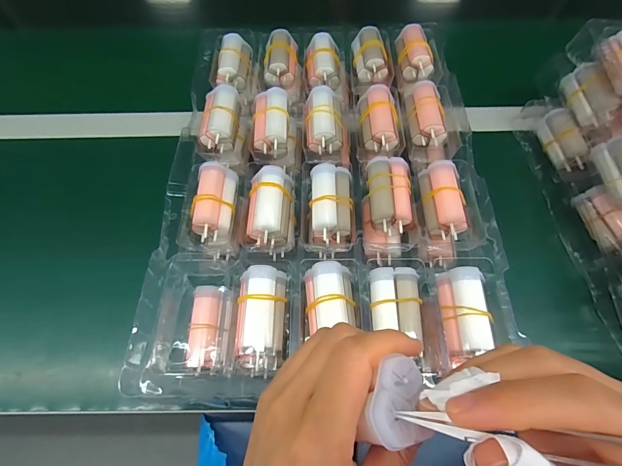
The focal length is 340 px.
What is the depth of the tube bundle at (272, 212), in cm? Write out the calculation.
Edges: (272, 165), (269, 248)
Real size ≈ 7.2 cm
Size in pixels = √((272 - 269)² + (248 - 165)²) = 83 px
Distance = focal length × real size / size in pixels = 340 × 7.2 / 83 = 29.5 cm
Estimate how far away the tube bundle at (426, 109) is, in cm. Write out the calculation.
Edges: (421, 80), (430, 145)
Real size ≈ 6.5 cm
Size in pixels = √((430 - 421)² + (145 - 80)²) = 66 px
Distance = focal length × real size / size in pixels = 340 × 6.5 / 66 = 33.5 cm
